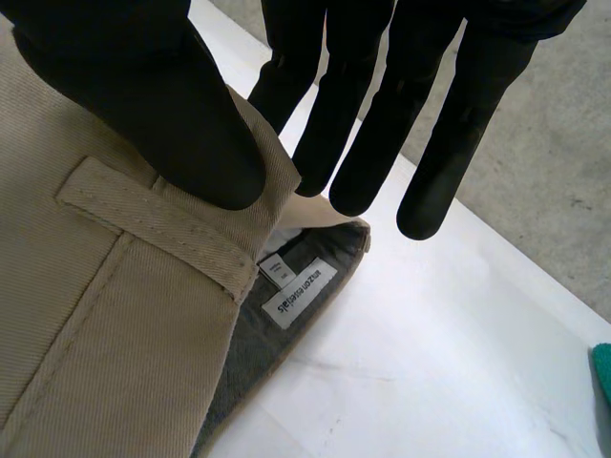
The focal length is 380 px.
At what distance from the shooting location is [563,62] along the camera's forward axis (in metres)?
0.507

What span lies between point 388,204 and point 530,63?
316 mm

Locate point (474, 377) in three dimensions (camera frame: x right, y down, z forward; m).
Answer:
(0.122, 0.107, 0.263)

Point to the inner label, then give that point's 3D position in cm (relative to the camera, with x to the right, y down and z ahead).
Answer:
(297, 301), at (-0.3, 4.4, 22.3)

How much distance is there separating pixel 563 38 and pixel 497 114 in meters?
0.118

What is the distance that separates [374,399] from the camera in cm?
19.9

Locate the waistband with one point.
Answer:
[57, 287]

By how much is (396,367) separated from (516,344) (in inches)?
6.87

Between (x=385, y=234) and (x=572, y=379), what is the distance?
21.8cm

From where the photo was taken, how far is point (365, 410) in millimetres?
190

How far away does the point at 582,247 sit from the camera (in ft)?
1.846

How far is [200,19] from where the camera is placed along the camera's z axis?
0.584m

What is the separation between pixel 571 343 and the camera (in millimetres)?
411

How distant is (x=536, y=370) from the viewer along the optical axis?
0.320m

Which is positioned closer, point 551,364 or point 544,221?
point 551,364

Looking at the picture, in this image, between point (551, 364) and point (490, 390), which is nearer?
point (490, 390)

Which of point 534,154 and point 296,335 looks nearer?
point 296,335

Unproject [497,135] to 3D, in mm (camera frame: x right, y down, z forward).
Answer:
(297, -137, 567)

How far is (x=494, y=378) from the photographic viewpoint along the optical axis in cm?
27.5
